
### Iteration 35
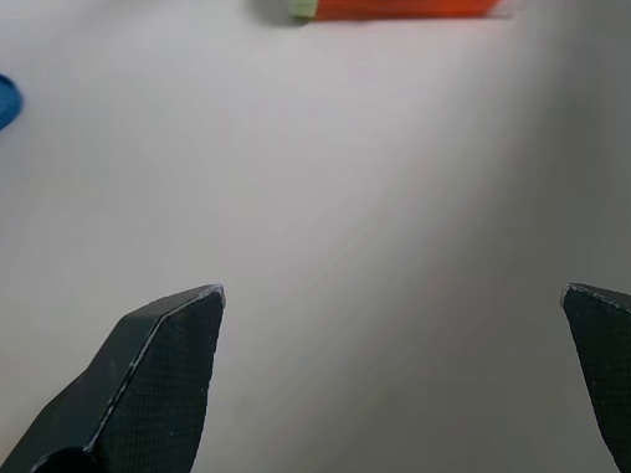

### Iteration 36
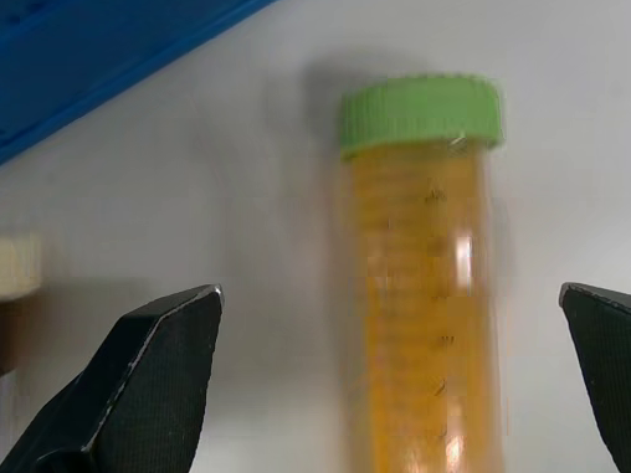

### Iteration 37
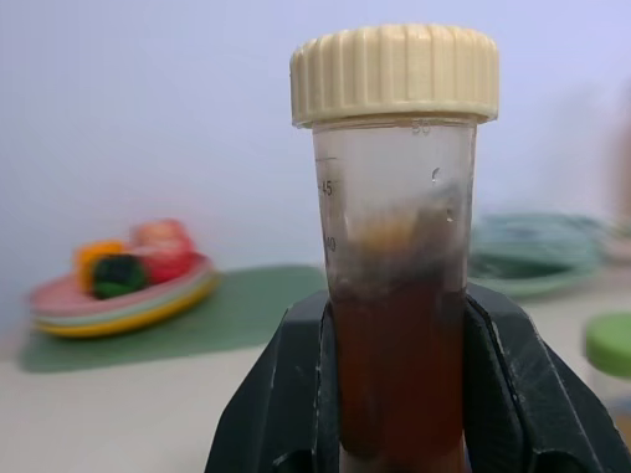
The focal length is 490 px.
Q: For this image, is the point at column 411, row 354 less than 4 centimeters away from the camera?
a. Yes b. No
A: b
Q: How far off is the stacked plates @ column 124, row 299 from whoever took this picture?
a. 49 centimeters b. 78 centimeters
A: a
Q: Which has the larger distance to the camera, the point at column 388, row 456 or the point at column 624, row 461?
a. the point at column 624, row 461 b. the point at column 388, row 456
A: b
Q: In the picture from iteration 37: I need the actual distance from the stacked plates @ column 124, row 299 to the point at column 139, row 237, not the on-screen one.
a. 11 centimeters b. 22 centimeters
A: a
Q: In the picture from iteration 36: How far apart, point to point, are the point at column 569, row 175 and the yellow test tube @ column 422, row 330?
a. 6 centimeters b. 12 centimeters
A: a
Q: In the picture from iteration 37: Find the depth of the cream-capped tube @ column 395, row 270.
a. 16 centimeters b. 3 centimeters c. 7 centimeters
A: c
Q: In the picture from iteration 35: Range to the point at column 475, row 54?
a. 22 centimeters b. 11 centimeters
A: a
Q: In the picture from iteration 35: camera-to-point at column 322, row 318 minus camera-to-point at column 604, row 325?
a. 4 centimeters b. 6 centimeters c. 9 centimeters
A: b
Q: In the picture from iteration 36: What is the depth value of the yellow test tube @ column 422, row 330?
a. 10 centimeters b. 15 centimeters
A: a
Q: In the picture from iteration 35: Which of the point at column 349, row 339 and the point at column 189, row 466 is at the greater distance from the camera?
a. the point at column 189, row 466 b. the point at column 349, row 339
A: b
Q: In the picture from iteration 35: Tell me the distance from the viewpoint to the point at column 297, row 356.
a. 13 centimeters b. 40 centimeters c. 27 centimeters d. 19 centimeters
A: a
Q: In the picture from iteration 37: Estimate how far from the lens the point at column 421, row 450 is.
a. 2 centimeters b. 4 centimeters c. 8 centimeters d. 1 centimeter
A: c
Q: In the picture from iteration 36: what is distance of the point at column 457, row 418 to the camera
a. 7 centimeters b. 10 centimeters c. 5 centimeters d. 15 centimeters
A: b
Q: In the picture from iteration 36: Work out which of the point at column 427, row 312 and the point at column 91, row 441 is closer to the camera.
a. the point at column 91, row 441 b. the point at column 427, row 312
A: a
